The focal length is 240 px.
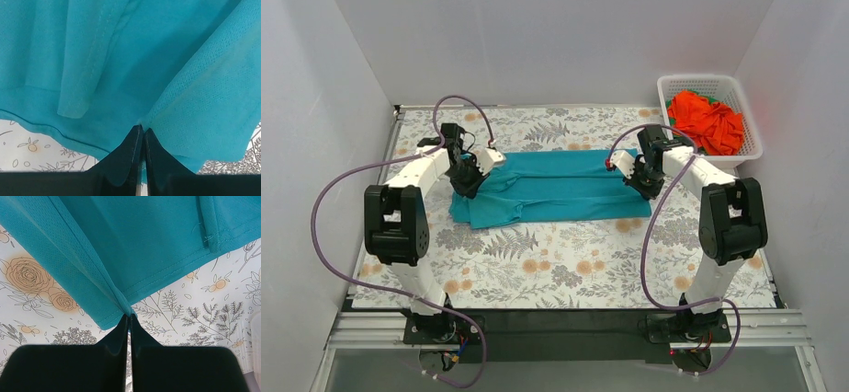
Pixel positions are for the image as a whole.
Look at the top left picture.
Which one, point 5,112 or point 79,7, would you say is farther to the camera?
point 5,112

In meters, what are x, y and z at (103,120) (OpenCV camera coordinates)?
(-0.023, 0.019, 0.197)

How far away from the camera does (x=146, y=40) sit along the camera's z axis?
0.17 metres

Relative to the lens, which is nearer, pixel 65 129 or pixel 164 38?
pixel 164 38

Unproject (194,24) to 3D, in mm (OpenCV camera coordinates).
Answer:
(44, -50, 158)

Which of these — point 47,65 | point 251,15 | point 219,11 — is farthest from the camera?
point 47,65

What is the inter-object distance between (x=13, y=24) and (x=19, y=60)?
0.085ft

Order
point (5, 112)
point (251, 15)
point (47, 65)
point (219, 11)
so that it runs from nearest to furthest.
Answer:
point (251, 15) → point (219, 11) → point (47, 65) → point (5, 112)

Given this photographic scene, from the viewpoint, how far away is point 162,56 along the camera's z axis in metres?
0.17

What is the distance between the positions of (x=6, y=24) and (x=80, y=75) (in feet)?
0.21

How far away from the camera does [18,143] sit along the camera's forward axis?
218 millimetres

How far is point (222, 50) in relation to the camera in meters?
0.14

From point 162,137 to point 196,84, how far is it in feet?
0.15

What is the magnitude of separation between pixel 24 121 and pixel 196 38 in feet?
0.51

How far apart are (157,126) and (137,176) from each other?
0.09 m

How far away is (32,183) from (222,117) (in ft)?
0.52

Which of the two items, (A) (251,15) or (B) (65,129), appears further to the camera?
(B) (65,129)

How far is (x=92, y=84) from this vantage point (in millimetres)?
167

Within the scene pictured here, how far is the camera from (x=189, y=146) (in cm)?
17.4

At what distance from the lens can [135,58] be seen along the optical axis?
172 millimetres

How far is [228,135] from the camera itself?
0.18 m

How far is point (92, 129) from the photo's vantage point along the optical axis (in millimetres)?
202

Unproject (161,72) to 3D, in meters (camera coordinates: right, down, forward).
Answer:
(0.023, -0.019, 0.175)
